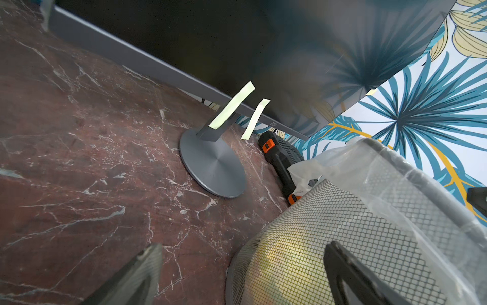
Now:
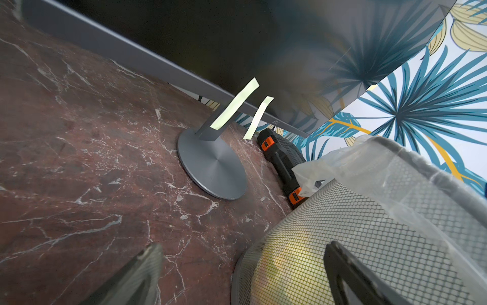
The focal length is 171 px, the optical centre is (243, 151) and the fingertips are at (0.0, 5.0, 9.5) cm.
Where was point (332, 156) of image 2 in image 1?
[324, 156]
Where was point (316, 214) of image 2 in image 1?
[307, 210]
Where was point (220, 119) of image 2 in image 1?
[217, 119]
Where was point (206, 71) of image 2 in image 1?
[205, 74]
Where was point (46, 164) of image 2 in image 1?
[58, 157]
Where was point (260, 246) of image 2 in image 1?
[256, 243]
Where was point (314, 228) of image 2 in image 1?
[305, 223]
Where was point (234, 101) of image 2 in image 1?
[231, 102]
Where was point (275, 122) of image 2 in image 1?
[272, 123]
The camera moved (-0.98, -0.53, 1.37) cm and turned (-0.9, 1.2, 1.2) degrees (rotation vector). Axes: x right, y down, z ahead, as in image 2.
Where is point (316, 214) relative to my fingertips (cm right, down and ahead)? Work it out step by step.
In image 1: (307, 210)
Lens distortion: small
Without the rotation = (307, 210) rotated by (0.9, -1.2, -1.2) degrees = (304, 205)
Disparity in x = 304 - 316 = -12 px
Pixels from centre = 304 - 243 = 61 px
Depth = (focal length * move right - pixels from centre * move ahead) / disparity = (171 * (-0.98) - 61 * 1.37) / (-12) = (-167.58 - 83.57) / (-12) = -251.15 / (-12) = 20.9 cm
Right of the camera: about 9.1 cm
Down from the camera: about 7.2 cm
From the fingertips = (right, down, depth) - fingertips = (9.1, 7.2, 20.9) - (0.0, 5.0, 9.5) = (9.1, 2.2, 11.4) cm
Between the fingers? no
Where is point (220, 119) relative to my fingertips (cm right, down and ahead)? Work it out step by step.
In image 1: (217, 119)
Lens distortion: small
Without the rotation = (217, 119) rotated by (0.9, -1.2, -1.2) degrees = (213, 117)
Disparity in x = 213 - 220 = -7 px, too small to triangulate
Depth: about 21.0 cm
Right of the camera: about -2.8 cm
Down from the camera: about -3.7 cm
From the fingertips = (right, down, depth) - fingertips = (-2.8, -3.7, 21.0) - (0.0, 5.0, 9.5) = (-2.8, -8.7, 11.5) cm
Between the fingers? no
